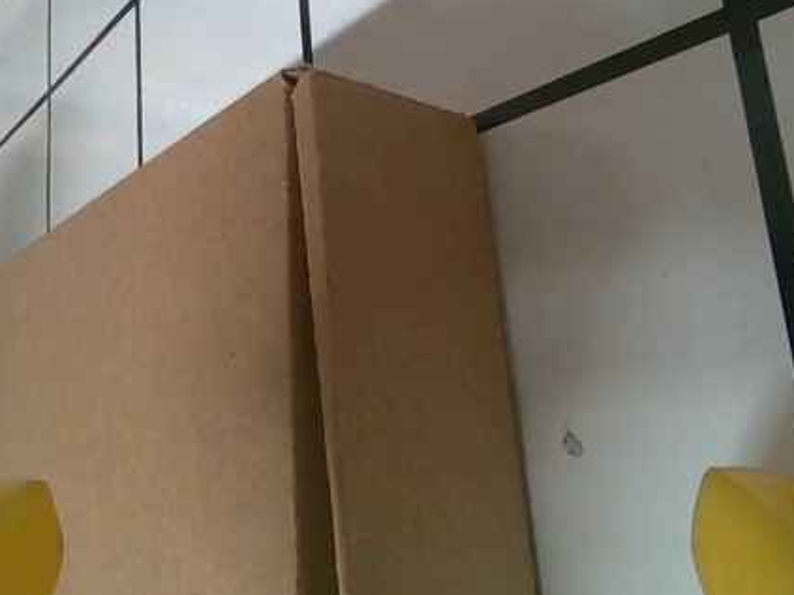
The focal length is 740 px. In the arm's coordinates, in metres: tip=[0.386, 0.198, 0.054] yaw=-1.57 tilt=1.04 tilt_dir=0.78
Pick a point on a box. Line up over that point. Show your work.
Box: at (241, 363)
Spot straight below the gripper: (573, 483)
Gap right in the image ≈ -0.027 m
Gap up in the image ≈ 0.020 m
Image right, in the arm's axes = (cos(yaw), sin(yaw)) = (cos(-1.57), sin(-1.57)) = (0.001, -1.000)
Image up, in the arm's axes = (-sin(yaw), cos(yaw)) = (1.000, 0.001)
Move = gap right * image right + gap up * image up = -0.027 * (0.001, -1.000) + 0.020 * (1.000, 0.001) = (0.020, 0.027) m
Goal = tip + move = (0.386, 0.198) + (0.020, 0.027) = (0.406, 0.225) m
Length of the move = sqrt(0.020^2 + 0.027^2) = 0.034 m
Lined up already (within 0.02 m)? 0.034 >= 0.02, so no
